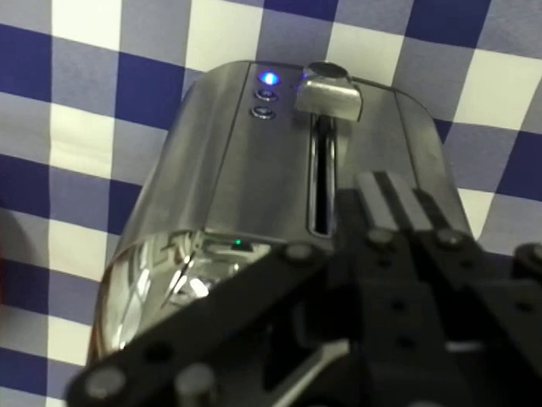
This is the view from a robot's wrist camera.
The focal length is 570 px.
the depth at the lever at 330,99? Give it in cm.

roughly 27.1 cm

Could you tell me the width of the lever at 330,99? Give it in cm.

roughly 3.0 cm

